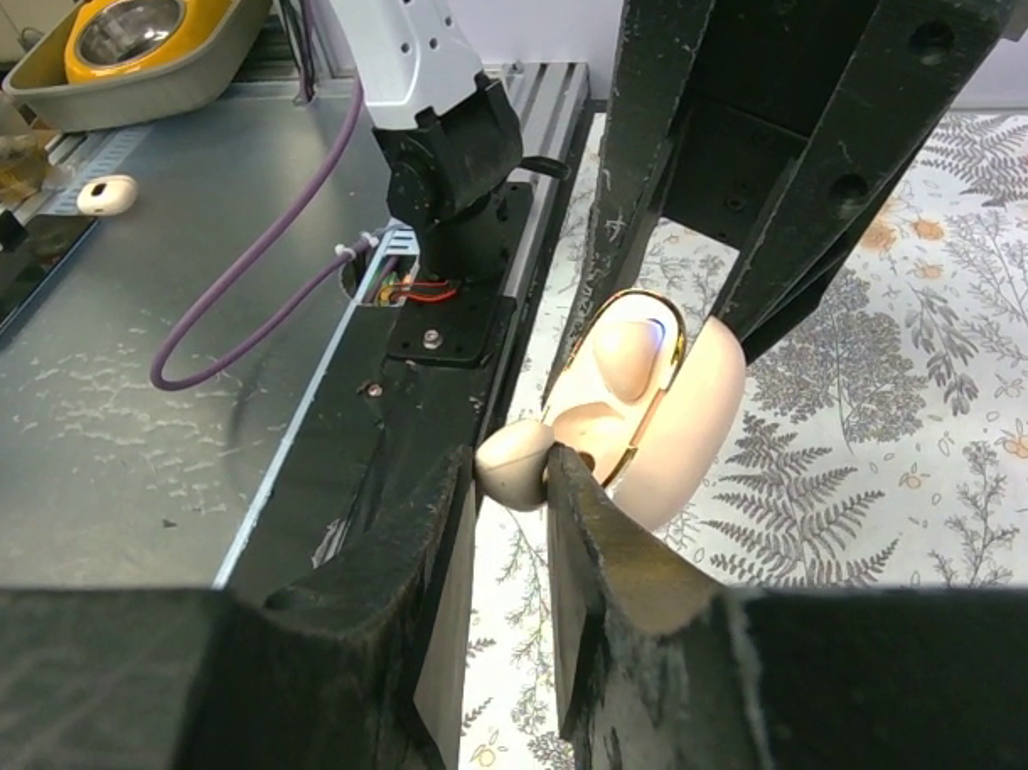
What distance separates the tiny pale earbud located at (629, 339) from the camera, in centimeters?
Roughly 16.3 cm from the viewpoint.
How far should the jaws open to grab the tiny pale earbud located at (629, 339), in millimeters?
About 13 mm, judging by the image.
